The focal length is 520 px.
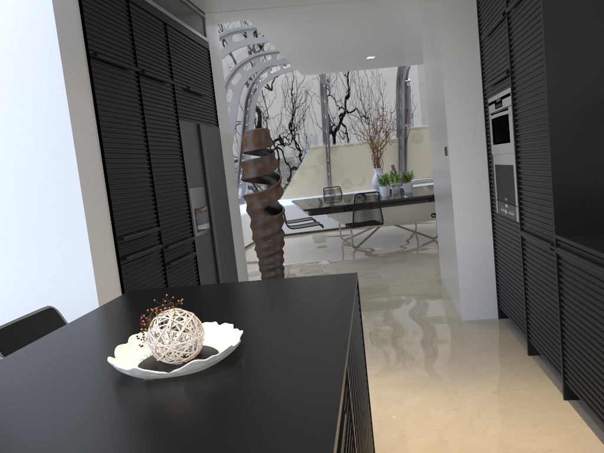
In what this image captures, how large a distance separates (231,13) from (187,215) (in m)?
2.25

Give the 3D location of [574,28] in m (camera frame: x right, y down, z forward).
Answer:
(1.27, -0.92, 2.44)

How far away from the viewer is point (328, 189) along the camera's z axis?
11.1 metres

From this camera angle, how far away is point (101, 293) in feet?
9.46

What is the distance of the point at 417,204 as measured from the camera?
25.0 feet

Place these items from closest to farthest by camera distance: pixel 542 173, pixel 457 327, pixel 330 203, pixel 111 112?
pixel 542 173 → pixel 111 112 → pixel 457 327 → pixel 330 203

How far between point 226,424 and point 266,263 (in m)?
5.23

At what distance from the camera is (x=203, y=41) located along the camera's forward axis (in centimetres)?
494

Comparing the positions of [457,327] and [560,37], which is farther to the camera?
[457,327]

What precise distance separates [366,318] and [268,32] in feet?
11.6

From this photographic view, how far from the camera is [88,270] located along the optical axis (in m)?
2.83

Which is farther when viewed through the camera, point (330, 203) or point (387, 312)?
point (330, 203)

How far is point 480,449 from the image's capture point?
90.9 inches

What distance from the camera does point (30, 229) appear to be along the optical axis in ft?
9.38

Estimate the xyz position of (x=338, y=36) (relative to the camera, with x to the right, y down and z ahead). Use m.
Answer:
(0.46, -2.38, 6.56)

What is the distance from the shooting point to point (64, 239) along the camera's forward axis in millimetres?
2832

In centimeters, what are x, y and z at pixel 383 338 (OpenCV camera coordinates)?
(60, 83, 389)

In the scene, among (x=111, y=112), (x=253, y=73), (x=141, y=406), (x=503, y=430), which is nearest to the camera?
(x=141, y=406)

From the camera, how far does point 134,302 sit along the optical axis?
206cm

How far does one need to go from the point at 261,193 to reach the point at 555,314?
3.85 m

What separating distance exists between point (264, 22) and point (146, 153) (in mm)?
2721

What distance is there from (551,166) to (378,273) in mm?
3733
